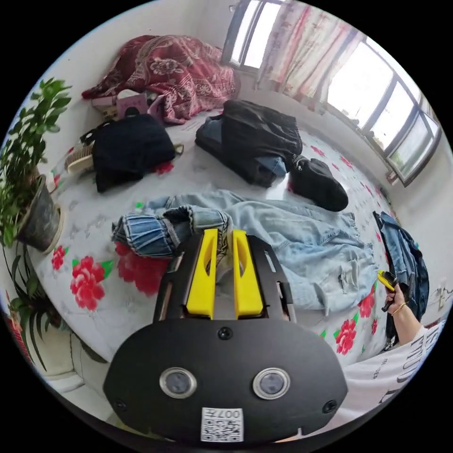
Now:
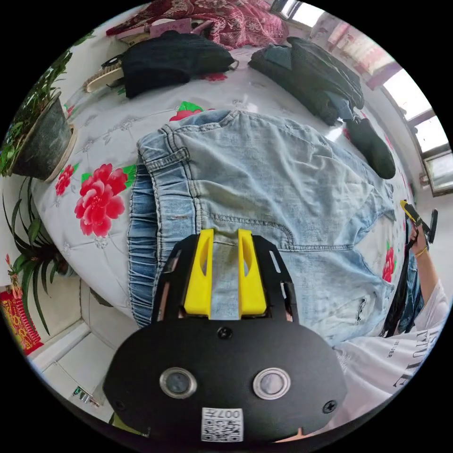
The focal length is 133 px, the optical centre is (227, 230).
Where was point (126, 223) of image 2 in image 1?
[108, 304]
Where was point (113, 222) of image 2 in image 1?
[99, 302]
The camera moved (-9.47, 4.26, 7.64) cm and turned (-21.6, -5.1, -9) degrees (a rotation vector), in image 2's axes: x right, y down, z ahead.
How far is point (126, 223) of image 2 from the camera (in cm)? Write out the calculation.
Match in image 1: (108, 304)
Lens distortion: too large to triangulate
Depth by eye ≈ 15.7 cm
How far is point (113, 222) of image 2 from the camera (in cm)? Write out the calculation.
Match in image 1: (99, 302)
Lens distortion: too large to triangulate
Depth by eye ≈ 15.3 cm
